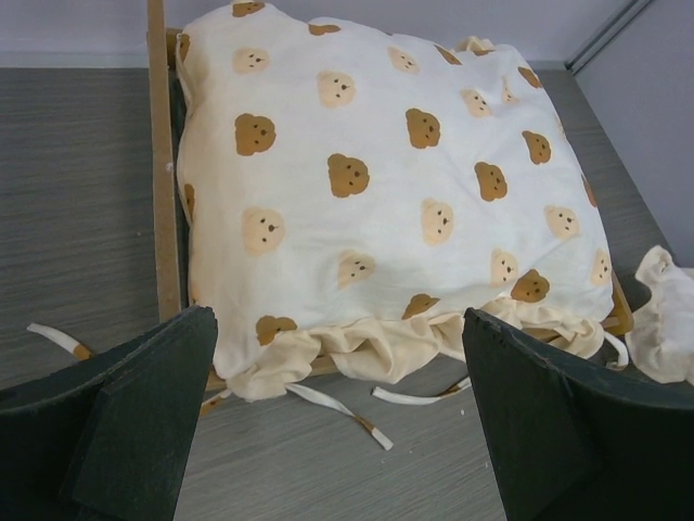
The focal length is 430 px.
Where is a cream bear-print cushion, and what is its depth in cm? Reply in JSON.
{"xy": [380, 183], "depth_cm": 34.6}
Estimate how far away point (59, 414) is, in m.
0.067
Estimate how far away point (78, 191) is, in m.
0.447
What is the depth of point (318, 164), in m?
0.342
